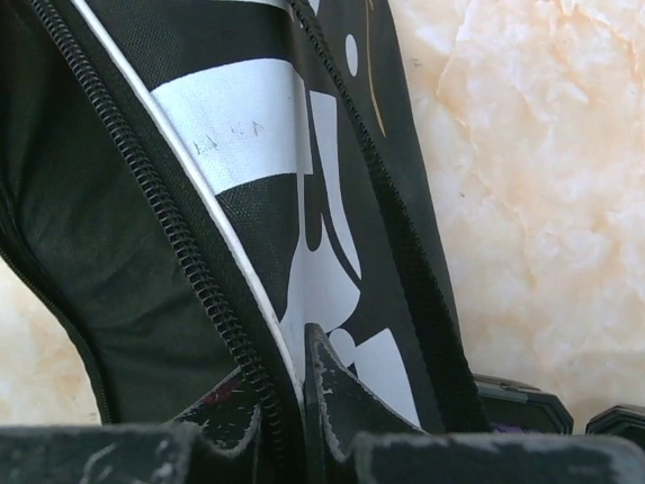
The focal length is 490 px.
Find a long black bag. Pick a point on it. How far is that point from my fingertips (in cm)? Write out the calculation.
Where the fingertips would meet: pixel (295, 340), depth ≈ 14.9 cm
Long black bag: pixel (184, 140), depth ≈ 10.1 cm
Ahead = object depth - fingertip depth = 10.1 - 14.9 = -4.8 cm
Right of the fingertips ≈ -2.2 cm
Down from the fingertips ≈ -4.8 cm
Distance = sqrt(ahead^2 + right^2 + down^2) = sqrt((-4.8)^2 + (-2.2)^2 + (-4.8)^2) = 7.1 cm
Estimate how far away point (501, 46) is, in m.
0.30
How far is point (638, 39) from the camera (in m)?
0.31
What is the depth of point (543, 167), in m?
0.30
